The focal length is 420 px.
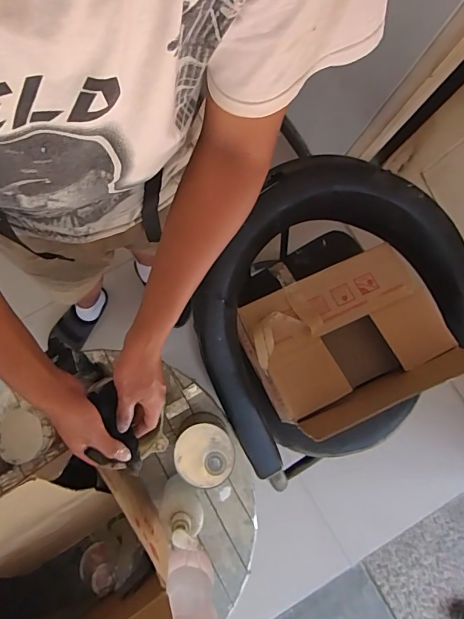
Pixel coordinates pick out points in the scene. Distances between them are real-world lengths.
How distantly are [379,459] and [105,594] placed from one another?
3.630 ft

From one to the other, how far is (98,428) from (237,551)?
479mm

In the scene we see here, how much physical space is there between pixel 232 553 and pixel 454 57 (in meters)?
1.071

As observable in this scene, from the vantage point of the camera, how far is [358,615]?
4.919 ft

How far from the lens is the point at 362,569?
150.9cm

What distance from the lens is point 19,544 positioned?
65.3 centimetres

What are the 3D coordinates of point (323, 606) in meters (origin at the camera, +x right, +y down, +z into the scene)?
(0.272, 0.927, 1.503)

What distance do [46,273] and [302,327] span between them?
49.9 centimetres

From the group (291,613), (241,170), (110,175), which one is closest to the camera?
(110,175)

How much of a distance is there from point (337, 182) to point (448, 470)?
120.3 cm

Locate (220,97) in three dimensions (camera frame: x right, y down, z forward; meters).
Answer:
(-0.011, -0.181, 0.342)

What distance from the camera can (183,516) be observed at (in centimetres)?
69.4

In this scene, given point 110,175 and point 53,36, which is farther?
point 110,175

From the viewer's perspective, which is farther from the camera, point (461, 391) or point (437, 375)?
point (461, 391)

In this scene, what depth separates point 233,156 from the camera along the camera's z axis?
1.341 ft

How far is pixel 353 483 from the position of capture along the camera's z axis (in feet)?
5.055

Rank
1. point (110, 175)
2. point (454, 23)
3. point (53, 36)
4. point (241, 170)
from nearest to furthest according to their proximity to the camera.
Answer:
point (53, 36)
point (110, 175)
point (241, 170)
point (454, 23)

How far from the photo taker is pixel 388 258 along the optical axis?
0.943 metres

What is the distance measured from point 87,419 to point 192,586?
34.6 centimetres

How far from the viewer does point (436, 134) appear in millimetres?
1288

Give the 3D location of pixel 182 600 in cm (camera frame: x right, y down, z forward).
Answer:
(-7.8, 41.1, 65.2)

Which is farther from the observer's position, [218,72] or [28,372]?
[28,372]

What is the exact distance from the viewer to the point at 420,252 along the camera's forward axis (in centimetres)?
94.5
